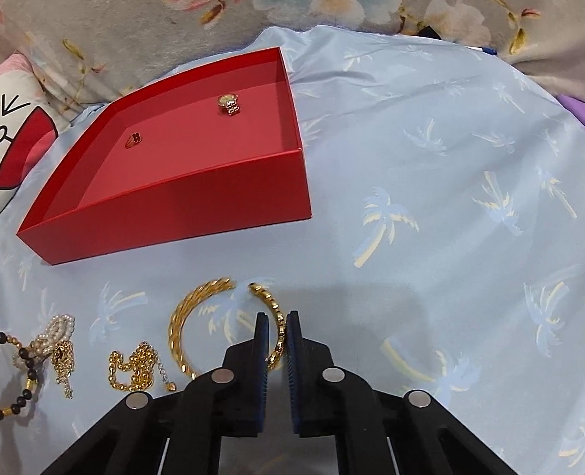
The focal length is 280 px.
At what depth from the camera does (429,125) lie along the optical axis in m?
0.212

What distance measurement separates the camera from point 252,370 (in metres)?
0.081

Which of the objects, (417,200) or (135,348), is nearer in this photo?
(135,348)

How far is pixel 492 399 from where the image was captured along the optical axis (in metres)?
0.084

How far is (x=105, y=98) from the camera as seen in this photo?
438 millimetres

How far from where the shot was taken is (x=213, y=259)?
0.518 feet

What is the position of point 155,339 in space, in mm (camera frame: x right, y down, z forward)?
(-74, 55, 130)

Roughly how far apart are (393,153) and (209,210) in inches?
5.47

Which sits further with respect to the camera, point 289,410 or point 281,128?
point 281,128

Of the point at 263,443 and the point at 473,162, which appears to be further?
the point at 473,162

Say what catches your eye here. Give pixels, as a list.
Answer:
- gold bangle (183,313)

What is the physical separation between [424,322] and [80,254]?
240 mm

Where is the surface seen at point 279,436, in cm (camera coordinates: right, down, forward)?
(-0.5, 8.3, 9.4)

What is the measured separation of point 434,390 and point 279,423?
0.069 metres

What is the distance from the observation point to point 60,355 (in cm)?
12.3

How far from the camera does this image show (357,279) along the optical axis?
0.136 meters

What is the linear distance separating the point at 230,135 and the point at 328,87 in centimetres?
12.4

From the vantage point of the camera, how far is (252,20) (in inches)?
13.48
